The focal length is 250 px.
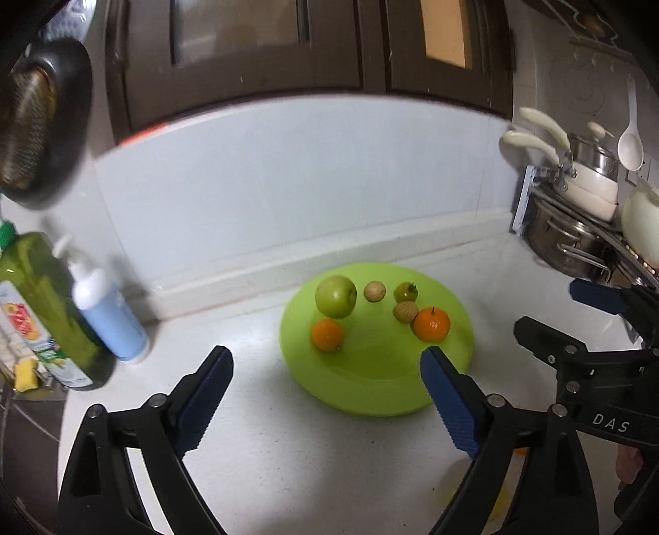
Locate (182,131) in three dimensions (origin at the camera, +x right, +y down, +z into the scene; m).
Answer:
(-0.159, -0.164, 0.210)

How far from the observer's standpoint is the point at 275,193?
0.295 m

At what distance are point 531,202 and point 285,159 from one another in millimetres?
501

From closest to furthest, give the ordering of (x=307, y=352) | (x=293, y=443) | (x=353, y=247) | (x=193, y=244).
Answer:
(x=293, y=443) < (x=307, y=352) < (x=193, y=244) < (x=353, y=247)

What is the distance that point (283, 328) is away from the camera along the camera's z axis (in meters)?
0.279

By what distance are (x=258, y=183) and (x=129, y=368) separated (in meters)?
0.303

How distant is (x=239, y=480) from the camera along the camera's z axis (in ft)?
0.529

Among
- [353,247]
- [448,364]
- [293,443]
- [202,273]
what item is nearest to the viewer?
[448,364]

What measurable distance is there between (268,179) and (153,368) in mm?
282

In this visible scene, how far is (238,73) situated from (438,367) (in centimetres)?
37.7

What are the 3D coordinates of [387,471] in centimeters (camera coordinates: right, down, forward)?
(5.3, 16.4, 16.6)

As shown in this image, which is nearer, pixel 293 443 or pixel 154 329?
pixel 293 443

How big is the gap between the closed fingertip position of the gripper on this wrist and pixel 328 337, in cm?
12.8

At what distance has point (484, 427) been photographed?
57 mm

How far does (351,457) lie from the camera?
0.181 metres

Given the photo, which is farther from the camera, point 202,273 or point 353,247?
point 353,247

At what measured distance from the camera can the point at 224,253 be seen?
319mm

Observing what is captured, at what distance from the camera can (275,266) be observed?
0.340m

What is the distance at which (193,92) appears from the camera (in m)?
0.230

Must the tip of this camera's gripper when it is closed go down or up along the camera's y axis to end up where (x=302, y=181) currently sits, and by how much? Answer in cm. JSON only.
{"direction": "up", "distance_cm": 15.6}

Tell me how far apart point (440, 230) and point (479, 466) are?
41.3cm

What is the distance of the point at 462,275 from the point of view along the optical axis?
1.197 feet

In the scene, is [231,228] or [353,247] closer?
[231,228]

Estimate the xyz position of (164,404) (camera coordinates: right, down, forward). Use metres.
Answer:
(-0.054, 0.042, 0.064)

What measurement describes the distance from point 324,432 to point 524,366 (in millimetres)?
244

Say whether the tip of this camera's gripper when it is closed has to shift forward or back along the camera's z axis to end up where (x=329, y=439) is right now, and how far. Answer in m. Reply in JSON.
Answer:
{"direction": "forward", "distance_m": 0.065}

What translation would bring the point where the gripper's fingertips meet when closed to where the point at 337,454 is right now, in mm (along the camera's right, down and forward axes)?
(11, 119, 53)
